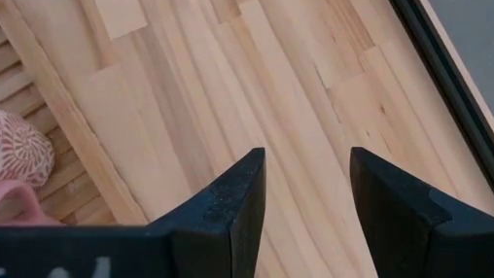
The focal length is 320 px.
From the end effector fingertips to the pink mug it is 29.9 centimeters.
